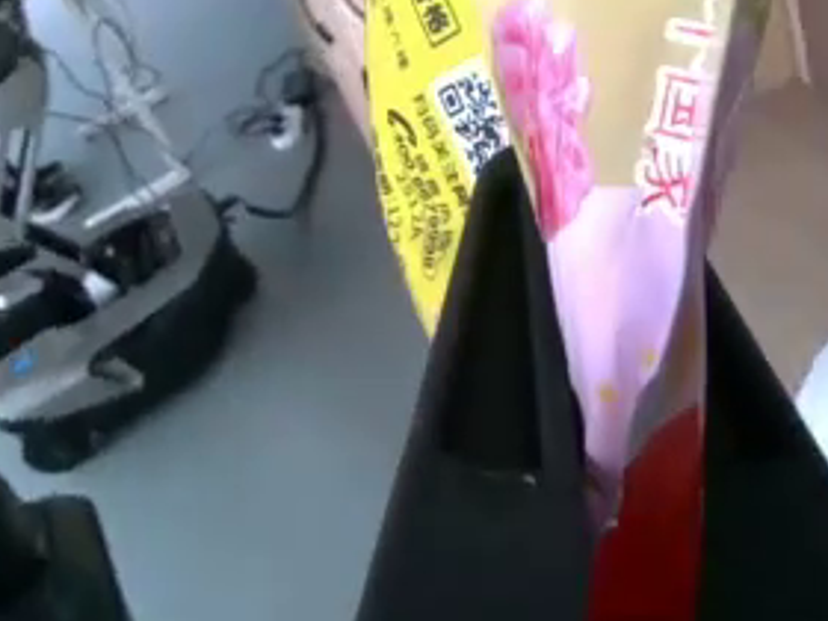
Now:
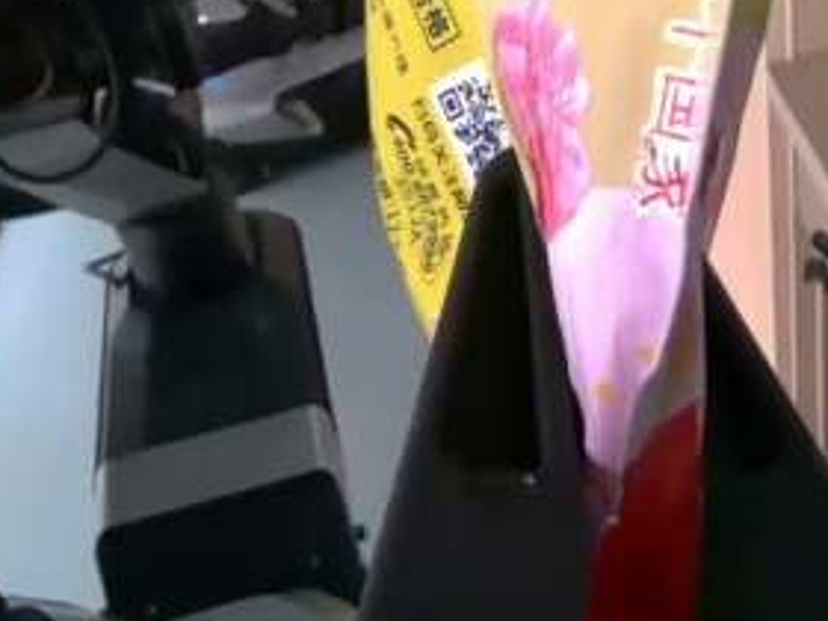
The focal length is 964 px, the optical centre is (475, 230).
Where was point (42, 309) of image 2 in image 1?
out of view
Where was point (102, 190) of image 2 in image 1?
out of view
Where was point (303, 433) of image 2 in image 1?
out of view
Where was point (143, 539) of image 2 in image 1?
out of view
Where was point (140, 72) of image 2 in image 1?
out of view
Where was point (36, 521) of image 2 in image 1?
out of view
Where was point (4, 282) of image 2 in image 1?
out of view
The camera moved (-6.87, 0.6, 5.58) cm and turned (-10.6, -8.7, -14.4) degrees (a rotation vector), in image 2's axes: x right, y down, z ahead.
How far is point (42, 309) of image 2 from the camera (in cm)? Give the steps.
In image 1: out of view, so can't triangulate
Depth ≈ 197.6 cm
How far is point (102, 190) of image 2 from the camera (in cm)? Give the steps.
In image 1: out of view, so can't triangulate
Depth ≈ 58.0 cm
